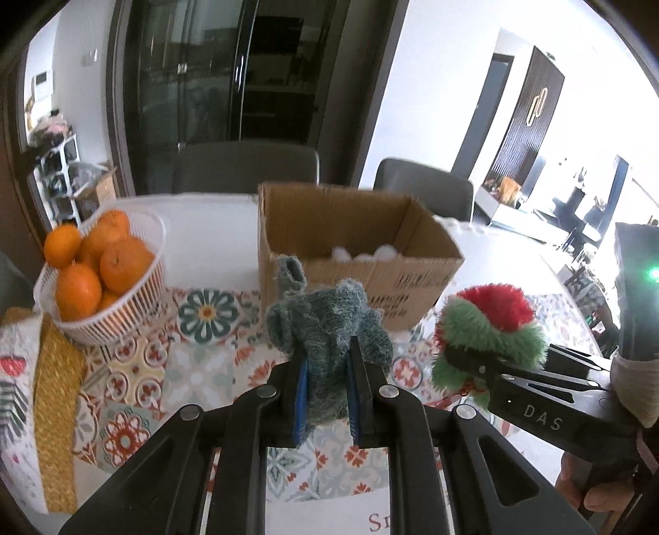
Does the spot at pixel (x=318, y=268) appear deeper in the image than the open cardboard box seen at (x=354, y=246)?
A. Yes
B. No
B
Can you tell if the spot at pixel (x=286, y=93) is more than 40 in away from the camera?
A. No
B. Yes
B
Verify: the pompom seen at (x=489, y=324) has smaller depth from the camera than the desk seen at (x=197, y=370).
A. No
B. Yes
B
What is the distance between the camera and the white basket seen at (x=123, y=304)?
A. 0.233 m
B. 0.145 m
A
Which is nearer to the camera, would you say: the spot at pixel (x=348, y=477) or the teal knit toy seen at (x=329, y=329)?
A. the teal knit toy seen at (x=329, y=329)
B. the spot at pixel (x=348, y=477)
A
